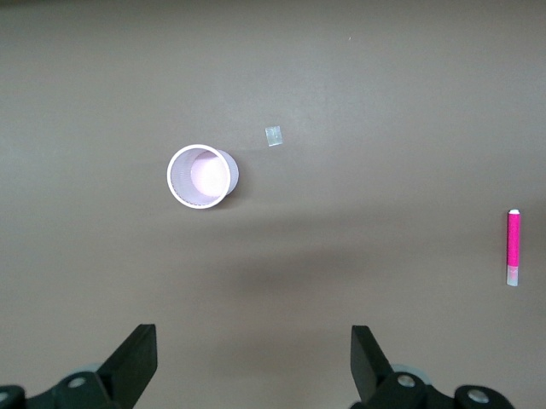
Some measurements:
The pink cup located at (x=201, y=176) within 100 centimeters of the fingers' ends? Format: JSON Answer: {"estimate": true}
